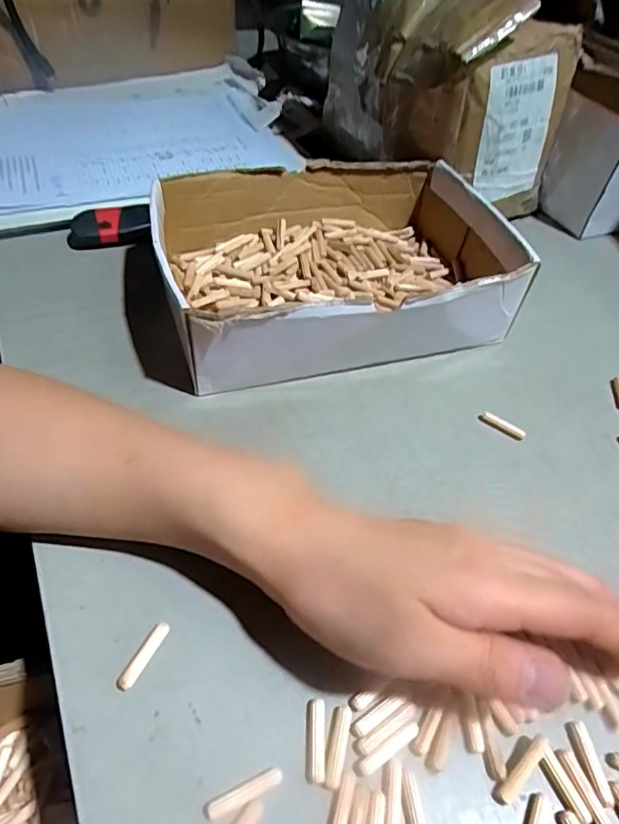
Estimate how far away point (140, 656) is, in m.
0.227
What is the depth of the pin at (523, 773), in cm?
20.9
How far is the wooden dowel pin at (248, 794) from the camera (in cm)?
19.9
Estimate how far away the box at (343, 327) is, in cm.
37.8
